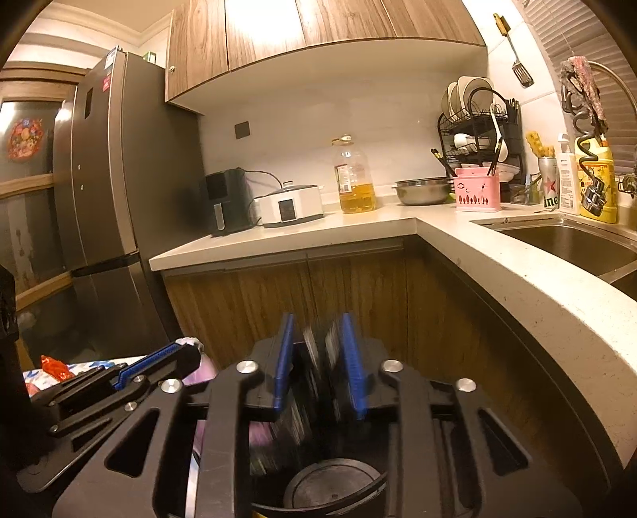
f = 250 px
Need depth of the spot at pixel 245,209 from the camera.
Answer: Roughly 1.118m.
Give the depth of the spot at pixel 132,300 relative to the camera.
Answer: Roughly 0.750m.
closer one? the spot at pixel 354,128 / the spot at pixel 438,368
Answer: The spot at pixel 438,368.
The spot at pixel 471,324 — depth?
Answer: Roughly 0.363m.
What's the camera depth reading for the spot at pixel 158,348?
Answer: Roughly 0.809m.
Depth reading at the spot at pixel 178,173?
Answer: Roughly 1.020m.
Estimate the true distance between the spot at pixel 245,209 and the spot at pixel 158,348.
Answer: Roughly 0.745m.
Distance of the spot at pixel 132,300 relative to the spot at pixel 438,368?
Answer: Roughly 1.070m.
